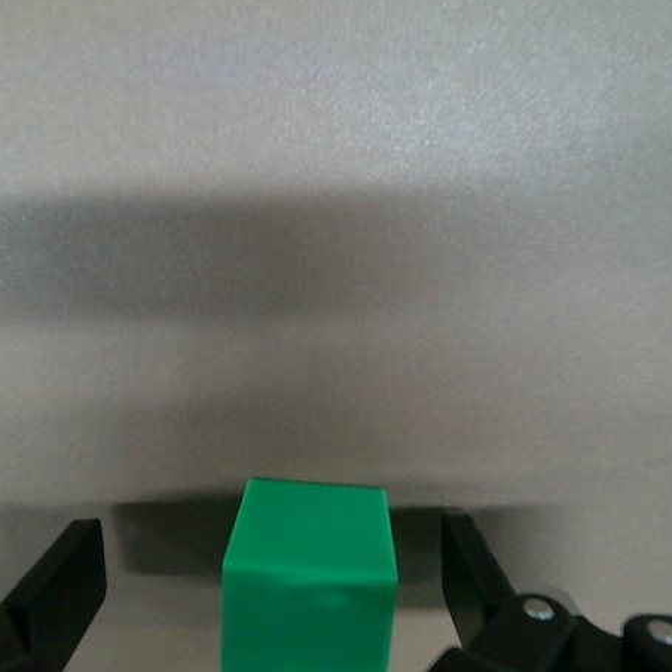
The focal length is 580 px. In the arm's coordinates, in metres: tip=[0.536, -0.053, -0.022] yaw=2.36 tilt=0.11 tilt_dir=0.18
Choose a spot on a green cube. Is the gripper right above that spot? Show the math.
Green cube: at (309, 567)
Spot straight below the gripper: (273, 526)
Error right in the image ≈ 0.013 m
Error up in the image ≈ 0.020 m, after correcting for the viewing angle (in raw pixels, the point is below the landing spot)
Image right, in the arm's axes = (cos(yaw), sin(yaw)) = (cos(2.36), sin(2.36)) = (-0.710, 0.704)
Image up, in the arm's axes = (-sin(yaw), cos(yaw)) = (-0.704, -0.710)
Move = error right · image right + error up · image up = 0.013 · (-0.710, 0.704) + 0.020 · (-0.704, -0.710) = (-0.023, -0.005) m
New position = tip + move = (0.536, -0.053) + (-0.023, -0.005) = (0.513, -0.058) m
Length of the move = √((-0.023)² + (-0.005)²) = 0.024 m
Lined up (within 0.02 m)? 0.024 ≥ 0.02, so no
